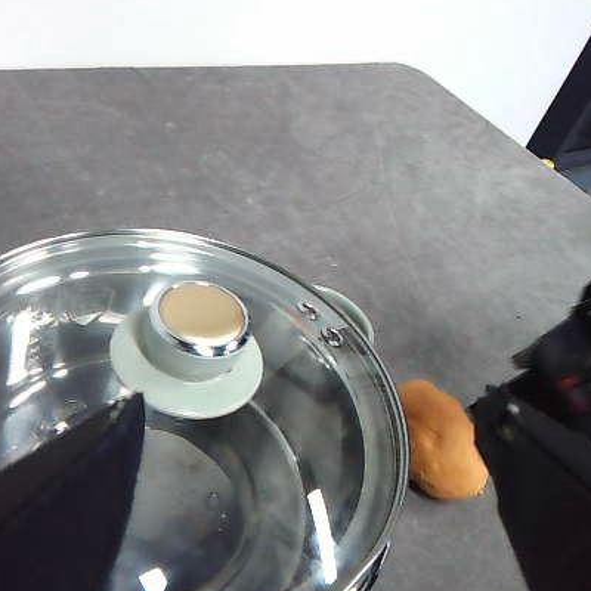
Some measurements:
Query: Once the image is turned upside down by a half-turn rotation, is the knob at x=191, y=342 on the left or right of the potato at x=442, y=439?
Result: right
Query: Suppose the potato at x=442, y=439 is moved to where the knob at x=191, y=342 now sits. Which way does it go in the image, right or left?
Result: left
Query: If a robot cleared objects in order of distance from the camera, farthest first, would the knob at x=191, y=342 be cleared before the potato at x=442, y=439?
Result: no
